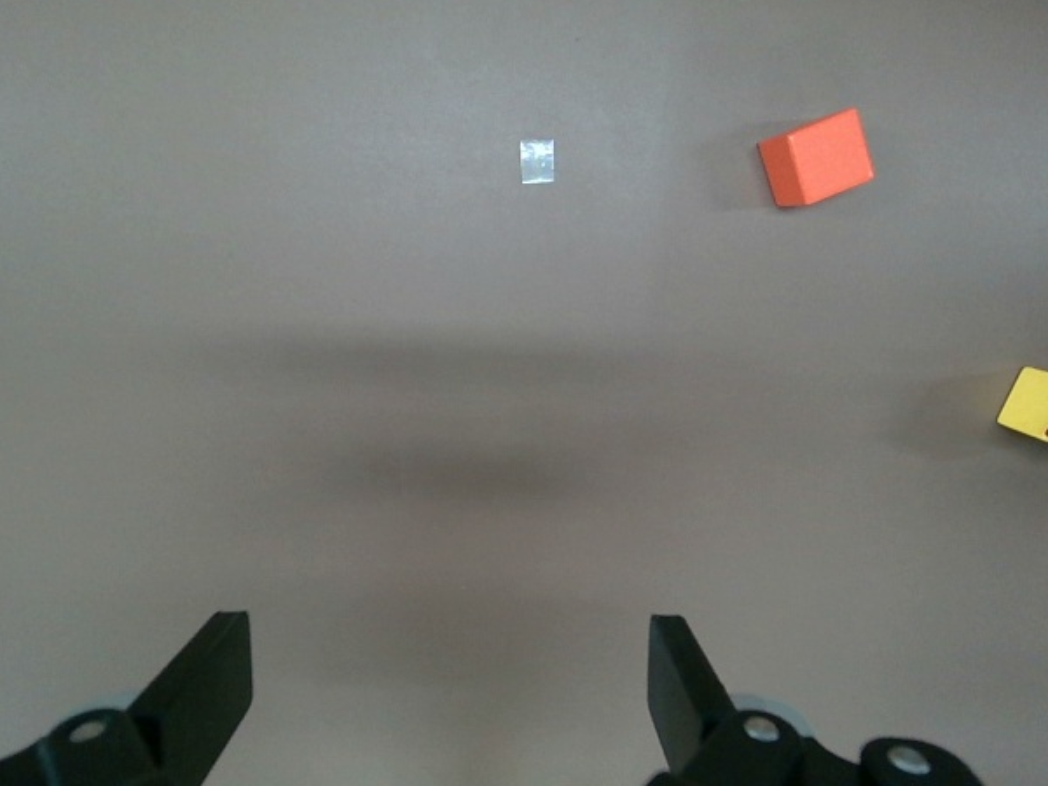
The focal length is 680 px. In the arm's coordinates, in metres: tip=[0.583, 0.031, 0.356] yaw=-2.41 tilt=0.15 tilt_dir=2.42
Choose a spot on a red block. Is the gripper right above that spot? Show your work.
Red block: at (816, 161)
Where the gripper would land: (472, 344)
Offset right in the picture: about 0.234 m
Offset up in the picture: about 0.129 m
Picture right, in the arm's axes = (cos(yaw), sin(yaw)) = (cos(-2.41), sin(-2.41)) = (-0.744, -0.668)
Picture up, in the arm's axes = (-sin(yaw), cos(yaw)) = (0.668, -0.744)
Move = offset right * picture right + offset up * picture up = 0.234 * (-0.744, -0.668) + 0.129 * (0.668, -0.744) = (-0.088, -0.252) m
Goal = tip + move = (0.583, 0.031) + (-0.088, -0.252) = (0.495, -0.221) m
Length of the move = sqrt((-0.088)^2 + (-0.252)^2) = 0.267 m
Lined up (within 0.02 m)? 0.267 >= 0.02, so no
